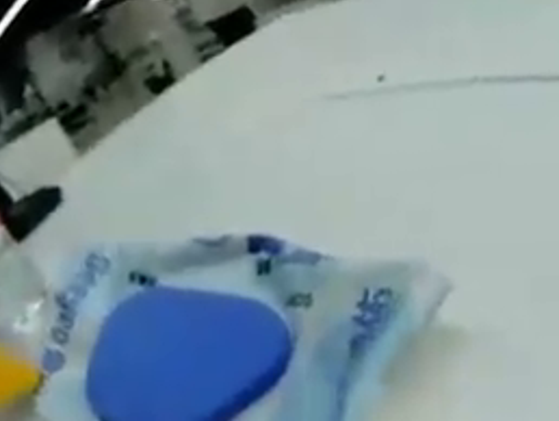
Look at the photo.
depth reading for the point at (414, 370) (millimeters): 135
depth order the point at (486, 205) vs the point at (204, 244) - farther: point at (204, 244)
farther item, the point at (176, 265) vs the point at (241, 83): point at (241, 83)
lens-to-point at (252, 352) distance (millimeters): 158
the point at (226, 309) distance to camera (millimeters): 184
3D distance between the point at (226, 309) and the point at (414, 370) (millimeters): 82
